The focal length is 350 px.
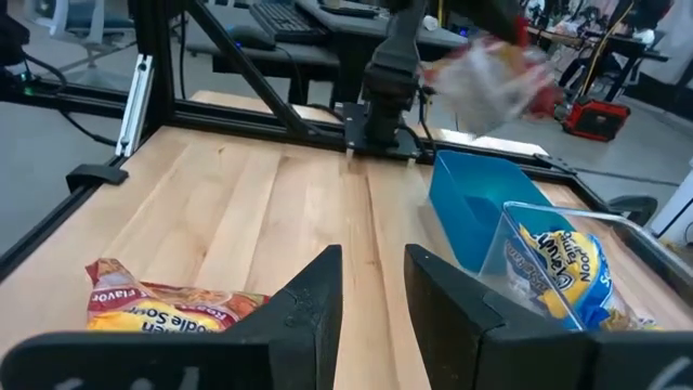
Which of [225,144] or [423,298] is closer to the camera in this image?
[423,298]

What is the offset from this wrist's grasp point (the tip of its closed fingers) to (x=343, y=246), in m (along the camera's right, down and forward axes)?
(-0.011, 0.037, 0.295)

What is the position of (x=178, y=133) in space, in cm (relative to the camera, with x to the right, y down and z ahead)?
(-26.0, -10.0, 54.9)

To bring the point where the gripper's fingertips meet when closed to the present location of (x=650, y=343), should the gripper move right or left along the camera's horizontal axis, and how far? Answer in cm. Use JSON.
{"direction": "right", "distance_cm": 2.0}

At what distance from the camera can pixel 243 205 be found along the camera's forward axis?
0.43 meters

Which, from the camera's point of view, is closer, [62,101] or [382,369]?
[382,369]

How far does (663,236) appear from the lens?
2.17 meters

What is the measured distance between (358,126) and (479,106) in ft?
0.97

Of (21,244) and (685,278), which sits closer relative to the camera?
(21,244)

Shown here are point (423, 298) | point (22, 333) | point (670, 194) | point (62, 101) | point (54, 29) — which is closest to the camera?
point (423, 298)

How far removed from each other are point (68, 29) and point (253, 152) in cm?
237.3

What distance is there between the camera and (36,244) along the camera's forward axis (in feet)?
1.07

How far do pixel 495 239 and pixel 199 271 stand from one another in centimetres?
29.0

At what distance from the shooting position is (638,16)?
3446 mm

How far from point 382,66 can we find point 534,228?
0.32 metres

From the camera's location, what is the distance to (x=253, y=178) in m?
0.48

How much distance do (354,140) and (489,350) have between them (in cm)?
54.0

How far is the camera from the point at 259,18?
1005mm

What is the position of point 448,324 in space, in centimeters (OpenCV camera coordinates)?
(2.2, 2.6, 7.3)

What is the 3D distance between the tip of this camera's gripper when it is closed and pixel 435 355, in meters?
0.04

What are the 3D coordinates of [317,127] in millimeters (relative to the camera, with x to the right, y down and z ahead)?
(-46, -123, 617)

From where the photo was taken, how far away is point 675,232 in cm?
213.3

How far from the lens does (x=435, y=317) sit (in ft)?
0.26

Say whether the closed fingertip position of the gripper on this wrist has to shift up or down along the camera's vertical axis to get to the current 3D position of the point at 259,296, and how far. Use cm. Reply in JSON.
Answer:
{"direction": "down", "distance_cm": 7.1}

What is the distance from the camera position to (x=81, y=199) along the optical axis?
0.39 m

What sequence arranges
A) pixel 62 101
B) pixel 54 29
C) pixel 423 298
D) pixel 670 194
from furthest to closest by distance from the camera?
pixel 670 194 > pixel 54 29 > pixel 62 101 > pixel 423 298

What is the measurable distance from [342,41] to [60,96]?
22.36 inches
